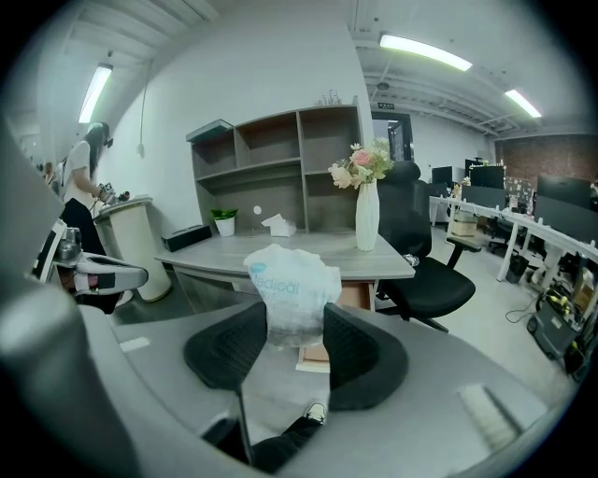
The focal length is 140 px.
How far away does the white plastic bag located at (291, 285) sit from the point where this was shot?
The white plastic bag located at (291, 285) has a depth from the camera of 11cm.
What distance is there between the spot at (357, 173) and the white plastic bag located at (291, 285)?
Measured point to point, the spot at (357, 173) and the white plastic bag located at (291, 285) are 35cm apart.
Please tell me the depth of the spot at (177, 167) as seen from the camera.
The z-distance from the camera to the spot at (177, 167) is 80cm.
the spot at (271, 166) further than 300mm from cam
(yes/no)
yes
